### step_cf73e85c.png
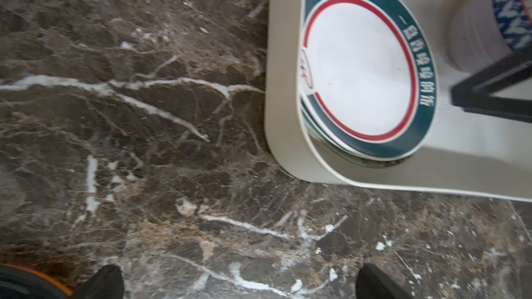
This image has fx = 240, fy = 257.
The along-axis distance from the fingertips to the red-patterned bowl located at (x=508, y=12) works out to 20.7 centimeters.
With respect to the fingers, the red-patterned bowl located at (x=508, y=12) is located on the right.
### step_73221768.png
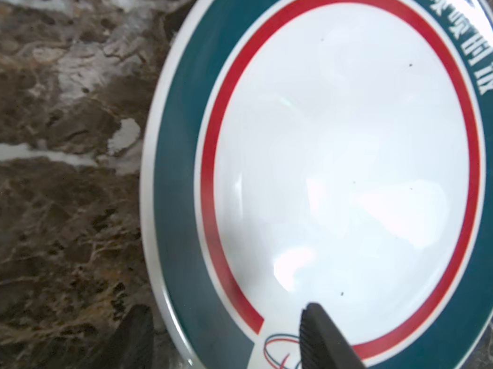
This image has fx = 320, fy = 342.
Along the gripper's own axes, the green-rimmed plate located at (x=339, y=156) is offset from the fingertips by 4.8 centimeters right, 2.6 centimeters up and 5.1 centimeters forward.
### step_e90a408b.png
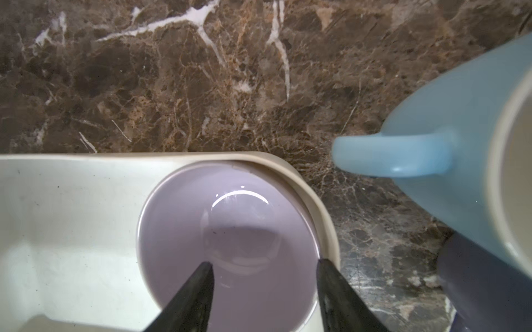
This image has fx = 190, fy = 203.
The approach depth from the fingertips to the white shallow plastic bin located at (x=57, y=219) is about 9.9 centimeters.
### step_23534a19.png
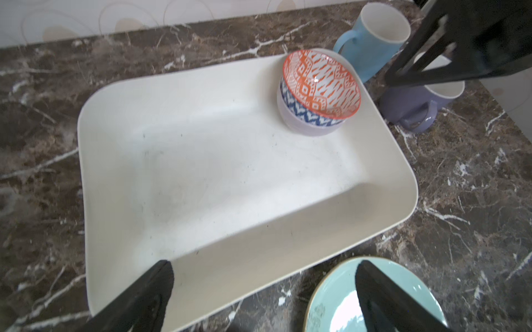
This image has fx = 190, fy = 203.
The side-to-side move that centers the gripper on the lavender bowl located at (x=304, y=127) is 6.1 centimeters right.
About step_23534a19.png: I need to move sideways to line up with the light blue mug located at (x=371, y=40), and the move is 16.7 centimeters right.
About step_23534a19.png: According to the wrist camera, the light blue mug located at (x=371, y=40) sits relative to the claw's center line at 12.0 centimeters up.
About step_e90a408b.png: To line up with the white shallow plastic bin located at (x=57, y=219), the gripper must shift left.
